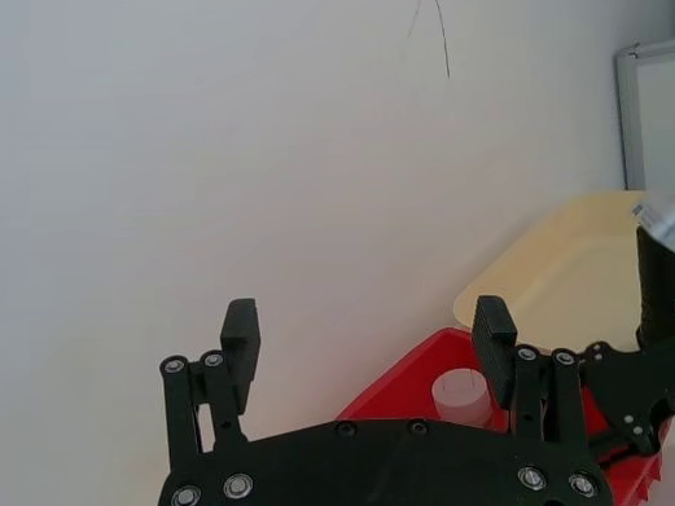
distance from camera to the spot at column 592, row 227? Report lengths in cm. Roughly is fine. 73 centimeters
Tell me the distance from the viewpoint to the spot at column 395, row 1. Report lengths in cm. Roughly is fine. 57 centimeters
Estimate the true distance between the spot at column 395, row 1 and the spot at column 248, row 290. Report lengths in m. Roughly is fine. 0.36 meters
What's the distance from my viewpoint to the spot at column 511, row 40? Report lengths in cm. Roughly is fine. 70 centimeters
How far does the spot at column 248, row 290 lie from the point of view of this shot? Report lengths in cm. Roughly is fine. 50 centimeters
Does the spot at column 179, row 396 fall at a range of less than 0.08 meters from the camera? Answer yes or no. No
